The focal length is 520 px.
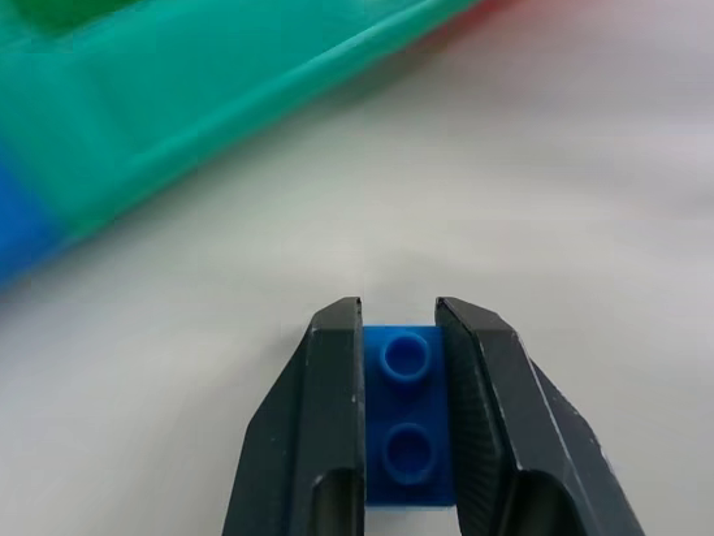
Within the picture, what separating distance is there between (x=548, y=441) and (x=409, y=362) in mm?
30

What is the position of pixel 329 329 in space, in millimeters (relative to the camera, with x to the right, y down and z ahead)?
(-4, 10, 79)

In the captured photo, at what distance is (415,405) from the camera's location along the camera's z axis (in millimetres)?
82

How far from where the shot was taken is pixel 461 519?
0.236 ft

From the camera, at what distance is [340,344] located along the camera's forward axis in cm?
7.6

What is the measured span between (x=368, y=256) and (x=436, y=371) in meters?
0.04

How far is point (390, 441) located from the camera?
0.258 feet

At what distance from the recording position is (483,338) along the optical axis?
7.5 centimetres

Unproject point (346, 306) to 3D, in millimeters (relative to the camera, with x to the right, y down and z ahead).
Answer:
(-2, 7, 92)

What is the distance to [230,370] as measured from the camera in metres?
0.10

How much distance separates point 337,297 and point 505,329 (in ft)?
0.15

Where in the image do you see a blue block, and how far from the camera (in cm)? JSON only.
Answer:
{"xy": [406, 411], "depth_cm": 8.2}

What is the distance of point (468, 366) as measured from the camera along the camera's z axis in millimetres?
74

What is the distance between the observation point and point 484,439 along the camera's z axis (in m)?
0.06
